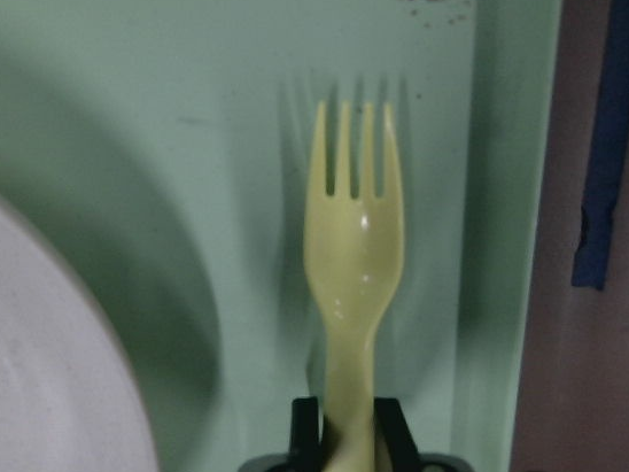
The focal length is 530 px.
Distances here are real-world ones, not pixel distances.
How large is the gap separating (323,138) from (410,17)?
3.5 centimetres

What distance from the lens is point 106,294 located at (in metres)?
0.15

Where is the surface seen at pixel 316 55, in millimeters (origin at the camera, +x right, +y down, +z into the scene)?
(0, -43, 129)

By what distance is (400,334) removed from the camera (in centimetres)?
15.8

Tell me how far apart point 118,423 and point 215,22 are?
0.11 meters

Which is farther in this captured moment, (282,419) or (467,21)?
(282,419)

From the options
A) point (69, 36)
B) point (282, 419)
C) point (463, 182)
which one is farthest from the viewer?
point (282, 419)

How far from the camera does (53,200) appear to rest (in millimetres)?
135

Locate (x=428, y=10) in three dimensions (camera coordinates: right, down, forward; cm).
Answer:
(2.7, -5.3, 12.7)

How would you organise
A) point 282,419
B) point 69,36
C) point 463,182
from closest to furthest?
point 69,36 < point 463,182 < point 282,419

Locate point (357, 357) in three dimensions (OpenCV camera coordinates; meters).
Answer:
(0.011, 0.032, 0.140)

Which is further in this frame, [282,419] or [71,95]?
[282,419]

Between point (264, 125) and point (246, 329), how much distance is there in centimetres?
5.8

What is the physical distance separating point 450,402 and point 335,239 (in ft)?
0.23

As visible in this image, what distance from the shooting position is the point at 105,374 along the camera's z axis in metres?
0.14

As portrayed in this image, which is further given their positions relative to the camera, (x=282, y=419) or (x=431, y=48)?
(x=282, y=419)

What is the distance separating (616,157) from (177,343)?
5.22 inches

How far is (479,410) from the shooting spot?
0.17 metres

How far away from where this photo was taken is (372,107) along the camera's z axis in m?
0.13

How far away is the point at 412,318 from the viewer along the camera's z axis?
0.16 m

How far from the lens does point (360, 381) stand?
141 mm

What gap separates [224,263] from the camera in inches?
5.72

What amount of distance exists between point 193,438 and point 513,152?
126 millimetres
